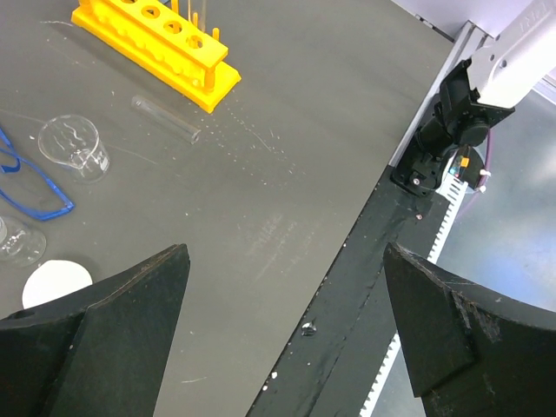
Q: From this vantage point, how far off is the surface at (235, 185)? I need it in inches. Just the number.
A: 17.9
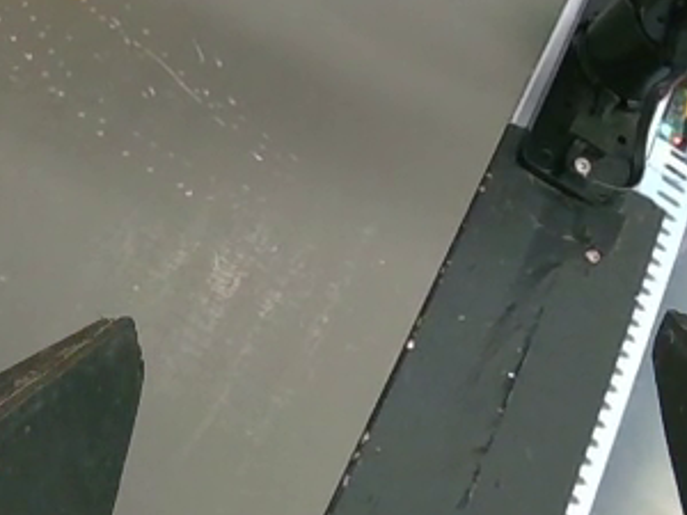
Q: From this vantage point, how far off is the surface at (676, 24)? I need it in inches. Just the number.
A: 17.4
